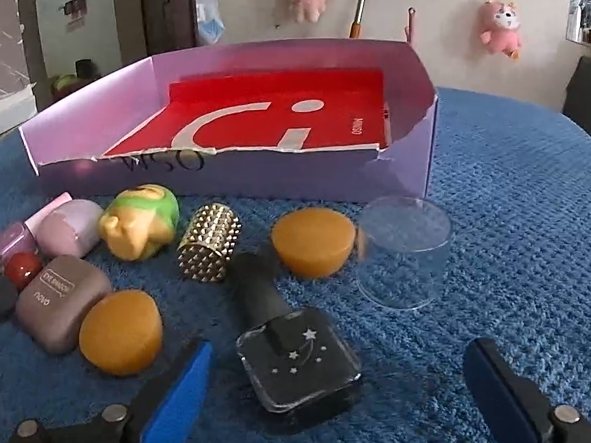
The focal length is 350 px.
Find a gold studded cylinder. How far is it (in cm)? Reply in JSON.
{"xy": [210, 239], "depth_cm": 14.5}
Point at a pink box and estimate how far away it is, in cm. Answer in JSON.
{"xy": [71, 141], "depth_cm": 24.6}
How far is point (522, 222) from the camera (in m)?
0.190
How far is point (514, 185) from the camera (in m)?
0.227
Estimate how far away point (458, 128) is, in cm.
30.6
